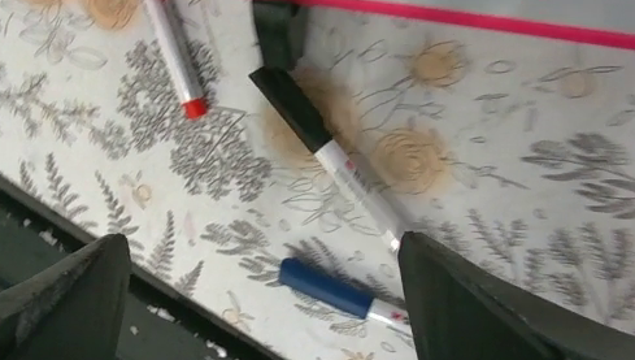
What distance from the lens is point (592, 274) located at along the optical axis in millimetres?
218

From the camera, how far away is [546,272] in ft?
0.730

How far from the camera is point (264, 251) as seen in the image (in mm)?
254

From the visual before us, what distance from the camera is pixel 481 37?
20.5cm

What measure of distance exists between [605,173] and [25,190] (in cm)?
26.8

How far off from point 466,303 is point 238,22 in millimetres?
161

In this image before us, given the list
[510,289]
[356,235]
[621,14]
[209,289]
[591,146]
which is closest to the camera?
[510,289]

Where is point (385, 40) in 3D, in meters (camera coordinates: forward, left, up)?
(0.215, -0.025, 0.052)

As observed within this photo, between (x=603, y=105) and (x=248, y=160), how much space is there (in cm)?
13.6

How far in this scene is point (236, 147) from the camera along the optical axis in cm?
24.3

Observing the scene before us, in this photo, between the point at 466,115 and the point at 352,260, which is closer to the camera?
the point at 466,115

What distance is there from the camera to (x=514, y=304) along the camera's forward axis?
0.321 feet

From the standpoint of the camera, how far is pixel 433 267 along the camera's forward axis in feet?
0.416

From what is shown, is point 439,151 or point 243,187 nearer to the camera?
point 439,151

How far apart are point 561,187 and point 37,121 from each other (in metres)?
0.238

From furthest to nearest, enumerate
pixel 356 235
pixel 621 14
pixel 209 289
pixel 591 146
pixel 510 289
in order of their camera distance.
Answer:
pixel 209 289 → pixel 356 235 → pixel 591 146 → pixel 621 14 → pixel 510 289

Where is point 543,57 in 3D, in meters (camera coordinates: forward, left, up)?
(0.202, -0.078, 0.042)

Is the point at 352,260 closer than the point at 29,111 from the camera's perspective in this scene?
Yes

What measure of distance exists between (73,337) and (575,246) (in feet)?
0.595

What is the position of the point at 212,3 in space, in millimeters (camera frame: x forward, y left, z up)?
(228, 44, 73)

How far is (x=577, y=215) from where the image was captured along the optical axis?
0.701 ft

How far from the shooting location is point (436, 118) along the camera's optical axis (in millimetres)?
217
